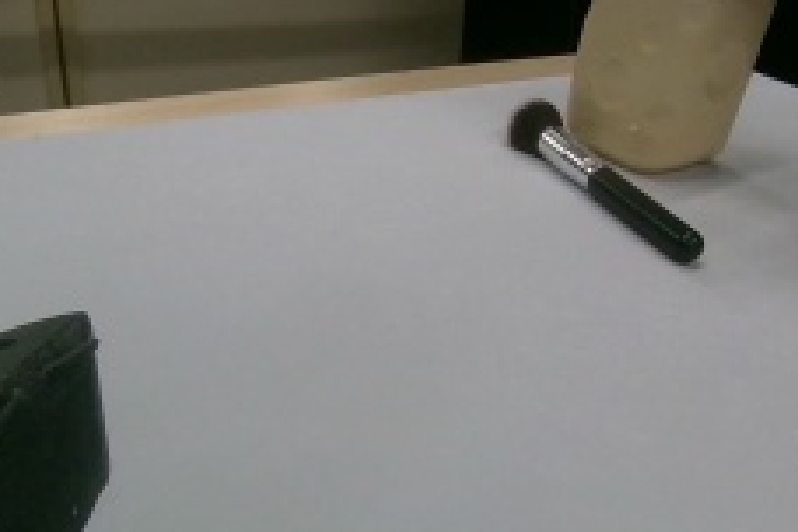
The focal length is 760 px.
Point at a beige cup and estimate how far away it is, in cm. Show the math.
Position in the image: (680, 8)
Edge pixels: (582, 44), (742, 84)
Span in pixels = sqrt((742 - 582)^2 + (84 - 44)^2) = 165 px
Real span ≈ 9.3 cm
Depth = focal length * real span / span in pixels = 760 * 9.3 / 165 = 42.8 cm
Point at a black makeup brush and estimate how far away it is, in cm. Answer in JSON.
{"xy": [537, 127], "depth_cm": 45.3}
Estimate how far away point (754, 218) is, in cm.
41.5
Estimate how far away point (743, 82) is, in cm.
44.2
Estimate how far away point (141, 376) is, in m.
0.257
